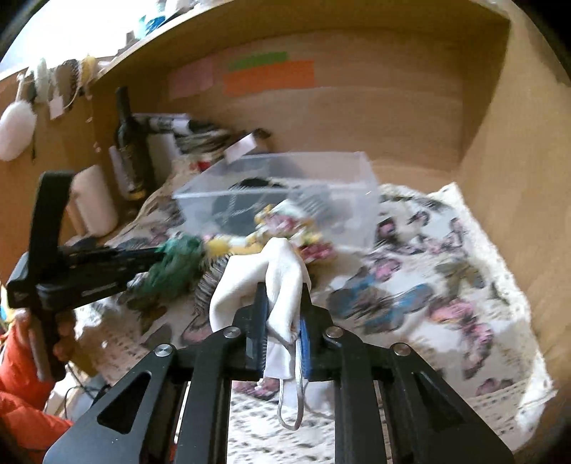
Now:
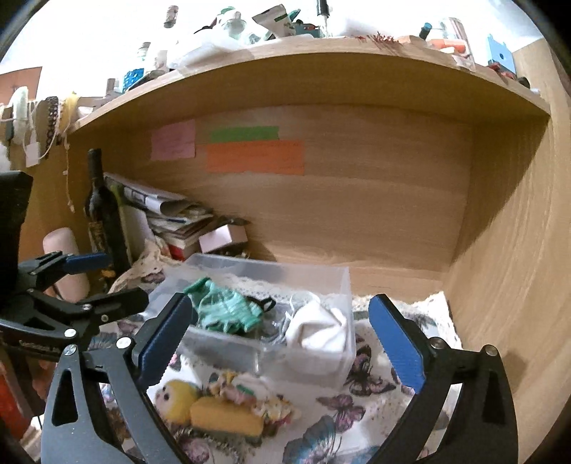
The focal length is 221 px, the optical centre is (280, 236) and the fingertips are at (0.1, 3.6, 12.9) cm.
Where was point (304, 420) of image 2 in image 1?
[342, 268]
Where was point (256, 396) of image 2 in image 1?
[293, 218]
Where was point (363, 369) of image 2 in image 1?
[391, 234]
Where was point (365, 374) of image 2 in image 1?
[394, 239]
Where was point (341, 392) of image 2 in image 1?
[374, 251]
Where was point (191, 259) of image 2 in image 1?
[219, 164]
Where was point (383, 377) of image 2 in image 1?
[411, 243]
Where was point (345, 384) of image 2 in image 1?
[376, 244]
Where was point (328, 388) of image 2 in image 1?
[361, 248]
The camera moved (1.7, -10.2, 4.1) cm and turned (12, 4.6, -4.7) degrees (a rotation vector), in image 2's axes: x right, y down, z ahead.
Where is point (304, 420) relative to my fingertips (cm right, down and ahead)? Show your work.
In image 1: (342, 268)
Lens distortion: too large to triangulate
Depth by eye ≈ 16.5 cm
Right of the camera ≈ 2.5 cm
Down from the camera ≈ 18.8 cm
From the fingertips = (right, down, depth) - fingertips = (2.5, 18.8, 16.5) - (0.1, 3.6, 12.9) = (2.4, 15.2, 3.6) cm
Would the fingertips close on that exact spot? no
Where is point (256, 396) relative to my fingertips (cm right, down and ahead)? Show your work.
In image 1: (293, 218)
Lens distortion: too large to triangulate
Depth by eye ≈ 14.1 cm
Right of the camera ≈ -1.9 cm
Down from the camera ≈ 12.8 cm
From the fingertips = (right, down, depth) - fingertips = (-1.9, 12.8, 14.1) - (0.1, 3.6, 12.9) = (-2.0, 9.2, 1.2) cm
Would the fingertips close on that exact spot? no
